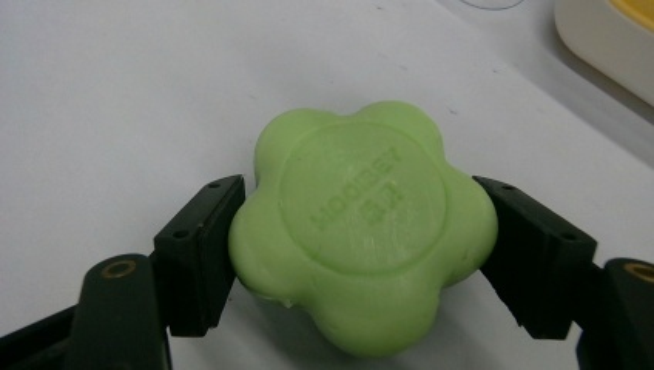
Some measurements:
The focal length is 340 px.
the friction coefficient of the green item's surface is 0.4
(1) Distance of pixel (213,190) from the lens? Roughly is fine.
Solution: ~8 centimeters
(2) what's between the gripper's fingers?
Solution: a green flower-shaped object, maybe soap
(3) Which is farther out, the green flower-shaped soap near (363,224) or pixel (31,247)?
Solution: pixel (31,247)
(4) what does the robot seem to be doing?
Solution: grasping an object on the table
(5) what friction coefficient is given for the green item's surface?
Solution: 0.4
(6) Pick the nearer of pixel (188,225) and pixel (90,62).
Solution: pixel (188,225)
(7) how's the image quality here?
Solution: it's a bit soft and grainy, but the main things are still easy to make out.
